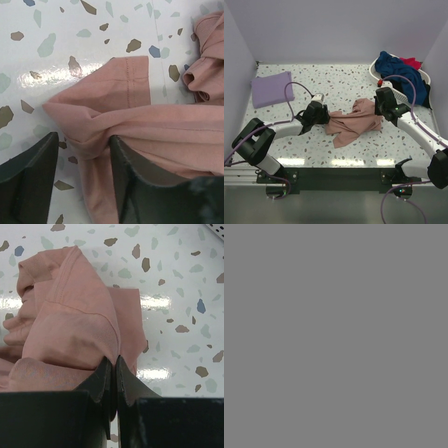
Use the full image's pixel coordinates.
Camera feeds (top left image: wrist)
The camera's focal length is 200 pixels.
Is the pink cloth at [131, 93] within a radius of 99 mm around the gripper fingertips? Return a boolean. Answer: True
